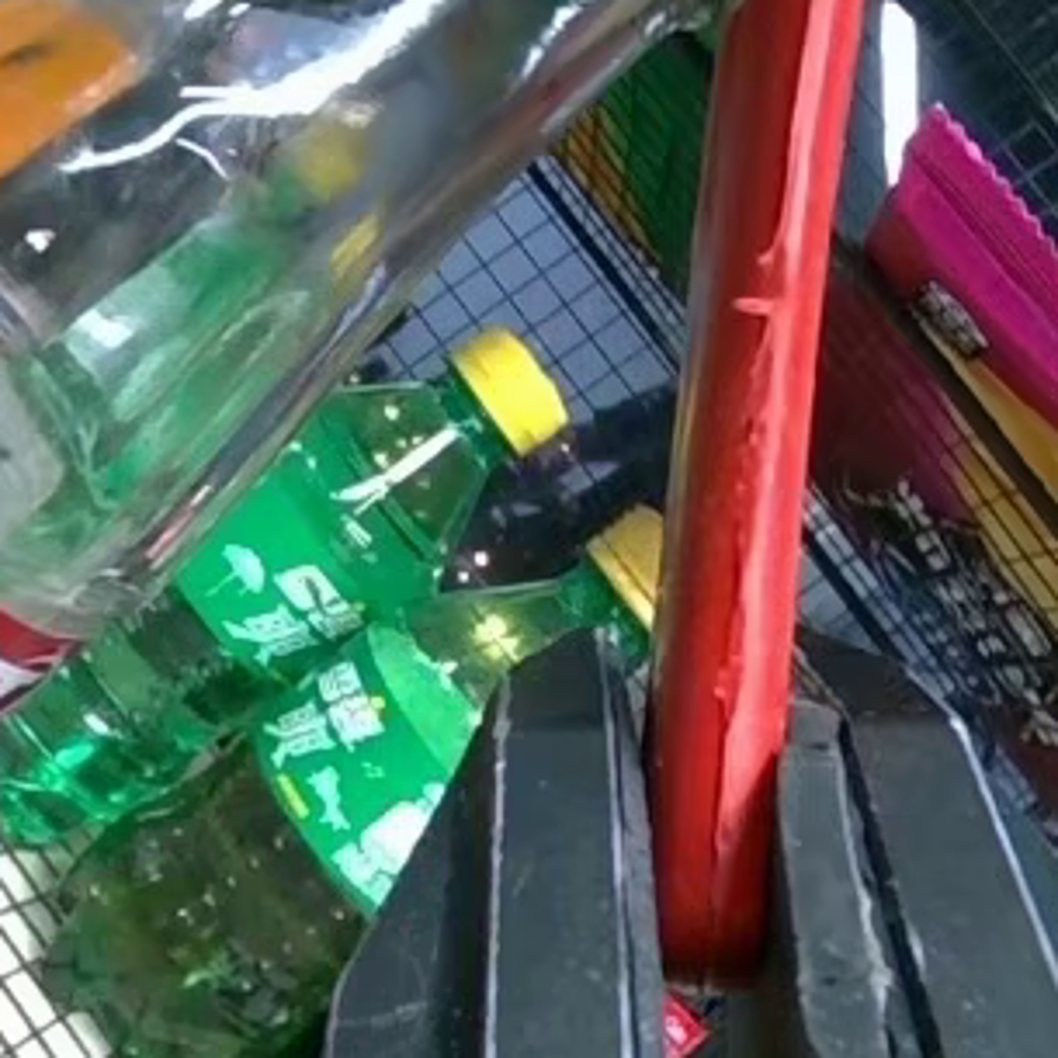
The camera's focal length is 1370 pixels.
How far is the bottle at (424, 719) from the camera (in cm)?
28.4
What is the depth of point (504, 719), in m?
0.081
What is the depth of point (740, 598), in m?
0.076
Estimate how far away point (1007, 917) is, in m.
0.067
